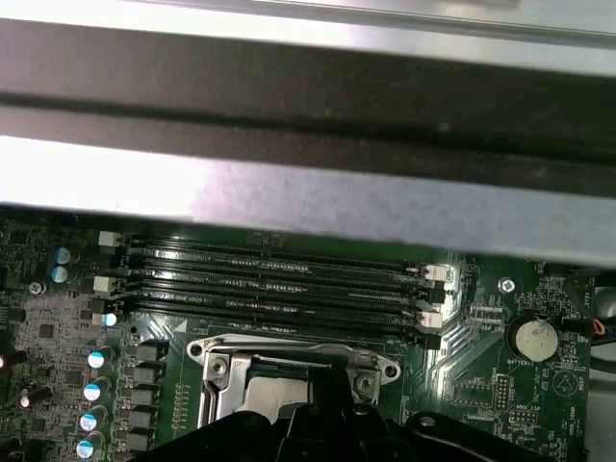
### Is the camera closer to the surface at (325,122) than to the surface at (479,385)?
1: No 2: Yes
2

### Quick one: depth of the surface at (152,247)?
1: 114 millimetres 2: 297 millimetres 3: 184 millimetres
3

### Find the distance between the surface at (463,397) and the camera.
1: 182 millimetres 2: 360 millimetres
1

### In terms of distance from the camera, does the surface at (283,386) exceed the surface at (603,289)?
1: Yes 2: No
2

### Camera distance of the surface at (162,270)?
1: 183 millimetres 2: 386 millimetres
1

